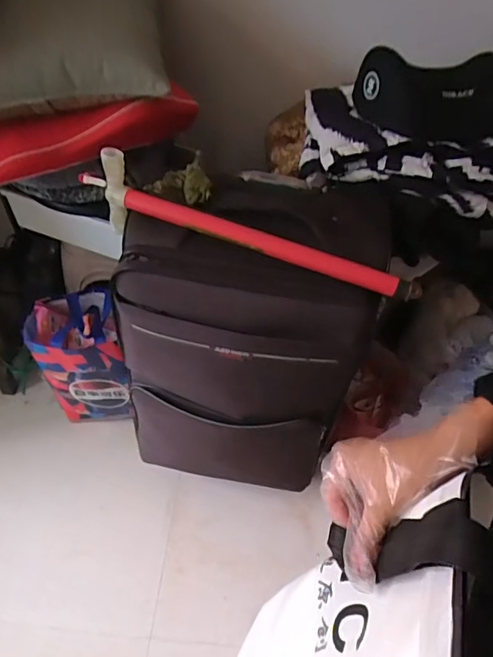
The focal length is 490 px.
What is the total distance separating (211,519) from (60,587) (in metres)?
0.371

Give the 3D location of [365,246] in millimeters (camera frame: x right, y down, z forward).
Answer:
(224, -154, 916)

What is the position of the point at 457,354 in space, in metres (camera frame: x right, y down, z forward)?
(0.513, 0.063, 1.185)

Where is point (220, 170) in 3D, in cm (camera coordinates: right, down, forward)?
(-4.7, -29.2, 89.7)

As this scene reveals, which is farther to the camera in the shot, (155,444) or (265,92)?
(265,92)

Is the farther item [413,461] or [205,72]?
[205,72]

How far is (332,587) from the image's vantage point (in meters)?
0.398

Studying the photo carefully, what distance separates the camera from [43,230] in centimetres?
110.2

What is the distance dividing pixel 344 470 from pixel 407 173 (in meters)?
0.732

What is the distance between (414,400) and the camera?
134.1 cm

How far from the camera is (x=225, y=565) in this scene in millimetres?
1155

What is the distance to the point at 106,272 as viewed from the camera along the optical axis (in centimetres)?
120.7

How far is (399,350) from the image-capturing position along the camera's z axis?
136.0 centimetres

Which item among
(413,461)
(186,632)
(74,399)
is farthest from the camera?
(74,399)

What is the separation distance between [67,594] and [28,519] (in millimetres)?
211

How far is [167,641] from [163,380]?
62.5 cm

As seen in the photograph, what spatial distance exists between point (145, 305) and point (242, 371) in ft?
0.656

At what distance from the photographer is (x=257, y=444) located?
97.5 cm

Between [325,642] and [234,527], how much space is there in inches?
33.85

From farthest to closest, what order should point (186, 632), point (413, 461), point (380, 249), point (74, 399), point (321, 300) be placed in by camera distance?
point (74, 399) → point (186, 632) → point (380, 249) → point (321, 300) → point (413, 461)

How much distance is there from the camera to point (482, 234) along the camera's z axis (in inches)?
40.51

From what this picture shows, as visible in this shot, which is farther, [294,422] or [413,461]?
[294,422]

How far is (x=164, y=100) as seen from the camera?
84.5 centimetres
